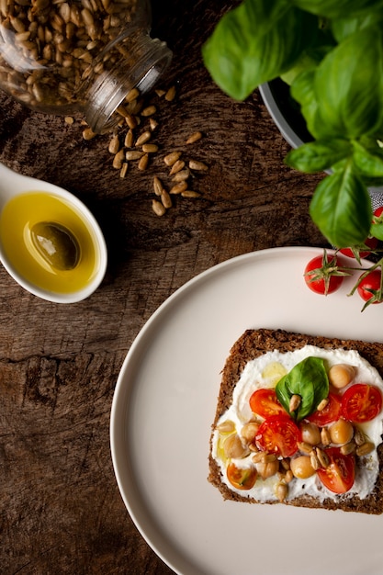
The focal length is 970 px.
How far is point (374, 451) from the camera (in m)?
0.57
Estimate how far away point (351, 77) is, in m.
0.39
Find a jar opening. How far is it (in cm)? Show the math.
Pixel: (125, 82)
Endpoints: (86, 121), (163, 42)
Apparent size = √((163 − 86)² + (121 − 42)²) = 110 px
Physical size ≈ 6.3 cm
Distance from the camera = focal length × physical size / apparent size = 970 × 6.3 / 110 = 55.6 cm
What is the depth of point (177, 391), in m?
0.60
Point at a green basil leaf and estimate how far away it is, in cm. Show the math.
Pixel: (343, 208)
Endpoints: (339, 170), (346, 246)
Apparent size = √((346 − 339)² + (246 − 170)²) = 76 px
Physical size ≈ 3.4 cm
Distance from the camera = focal length × physical size / apparent size = 970 × 3.4 / 76 = 43.4 cm
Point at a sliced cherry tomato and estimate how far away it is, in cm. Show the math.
Pixel: (278, 435)
Endpoints: (259, 427), (297, 444)
Apparent size = √((297 − 259)² + (444 − 427)²) = 42 px
Physical size ≈ 2.4 cm
Distance from the camera = focal length × physical size / apparent size = 970 × 2.4 / 42 = 55.4 cm
